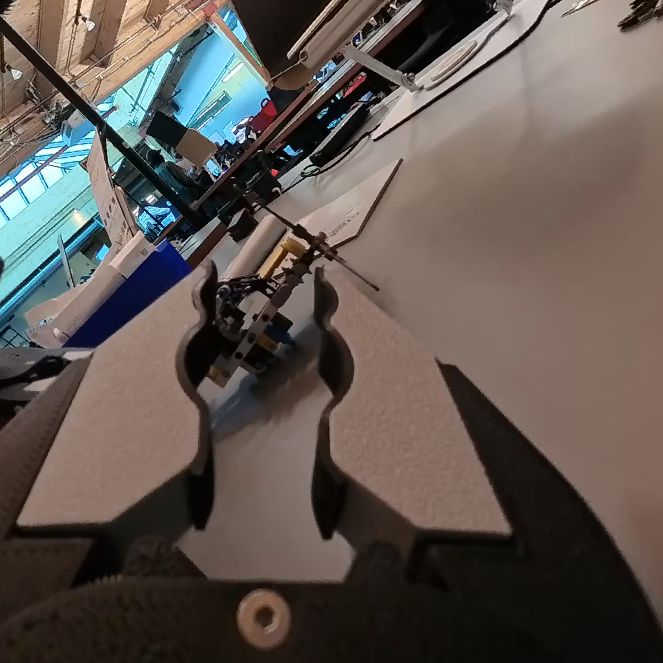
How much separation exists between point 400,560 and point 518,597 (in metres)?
0.01

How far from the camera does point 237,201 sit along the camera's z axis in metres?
0.97

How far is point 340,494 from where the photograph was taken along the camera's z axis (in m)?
0.07

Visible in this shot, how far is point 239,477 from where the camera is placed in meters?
0.24

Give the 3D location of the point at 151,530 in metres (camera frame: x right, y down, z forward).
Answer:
(-0.028, 0.029, 0.065)

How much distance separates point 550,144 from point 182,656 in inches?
11.66

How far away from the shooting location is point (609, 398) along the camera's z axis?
0.462 ft

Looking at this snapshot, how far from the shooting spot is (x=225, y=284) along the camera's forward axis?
30.1cm

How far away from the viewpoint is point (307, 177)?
803mm

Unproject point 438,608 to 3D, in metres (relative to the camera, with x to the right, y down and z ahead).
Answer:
(0.011, 0.031, 0.055)

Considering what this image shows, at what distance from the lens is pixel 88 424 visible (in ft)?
0.24

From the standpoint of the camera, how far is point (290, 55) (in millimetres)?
534

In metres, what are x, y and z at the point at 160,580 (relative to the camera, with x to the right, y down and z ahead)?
(-0.021, 0.030, 0.053)

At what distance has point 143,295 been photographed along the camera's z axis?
750 mm
